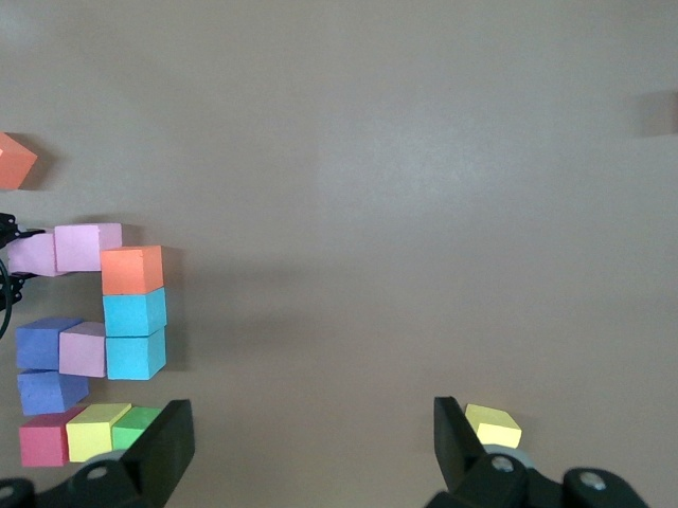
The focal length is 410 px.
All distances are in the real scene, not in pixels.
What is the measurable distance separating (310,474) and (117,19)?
74.0 centimetres

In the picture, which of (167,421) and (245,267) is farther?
(245,267)

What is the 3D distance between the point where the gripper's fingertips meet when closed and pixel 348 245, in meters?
0.452

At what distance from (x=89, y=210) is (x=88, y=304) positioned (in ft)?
0.475

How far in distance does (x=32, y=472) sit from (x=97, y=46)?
2.208 ft

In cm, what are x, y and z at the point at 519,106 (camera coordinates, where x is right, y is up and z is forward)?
(25.5, 21.4, 58.4)

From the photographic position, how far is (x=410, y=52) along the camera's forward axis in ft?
1.897

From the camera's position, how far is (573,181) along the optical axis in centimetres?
59.4

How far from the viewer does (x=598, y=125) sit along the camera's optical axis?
0.585 m

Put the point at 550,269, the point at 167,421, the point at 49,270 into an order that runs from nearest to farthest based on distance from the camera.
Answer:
the point at 167,421 → the point at 49,270 → the point at 550,269

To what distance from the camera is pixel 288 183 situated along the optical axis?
600 mm

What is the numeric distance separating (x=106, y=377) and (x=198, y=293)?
0.204 meters

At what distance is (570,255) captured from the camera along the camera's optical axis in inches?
23.87

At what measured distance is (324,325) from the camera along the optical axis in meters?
0.623

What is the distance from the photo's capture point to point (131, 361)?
1.868ft

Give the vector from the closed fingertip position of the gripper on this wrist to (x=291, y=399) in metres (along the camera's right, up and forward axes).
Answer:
(-0.066, -0.164, 0.473)

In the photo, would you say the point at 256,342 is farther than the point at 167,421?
Yes

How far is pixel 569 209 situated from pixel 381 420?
427 mm

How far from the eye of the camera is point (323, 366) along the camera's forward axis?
2.068ft

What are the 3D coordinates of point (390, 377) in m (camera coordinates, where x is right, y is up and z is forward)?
(0.075, -0.187, 0.631)

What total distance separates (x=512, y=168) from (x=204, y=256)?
1.545ft

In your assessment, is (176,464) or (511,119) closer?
(176,464)

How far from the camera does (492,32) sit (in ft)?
1.882

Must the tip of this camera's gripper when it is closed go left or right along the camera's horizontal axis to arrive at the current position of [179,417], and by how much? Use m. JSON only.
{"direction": "left", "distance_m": 0.043}

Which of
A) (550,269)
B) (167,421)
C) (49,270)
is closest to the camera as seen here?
(167,421)

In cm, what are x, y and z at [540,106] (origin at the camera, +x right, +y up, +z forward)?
(28.6, 21.4, 58.3)

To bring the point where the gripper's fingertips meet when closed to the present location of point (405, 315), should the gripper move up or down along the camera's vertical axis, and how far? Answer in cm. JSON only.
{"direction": "down", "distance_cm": 3.1}
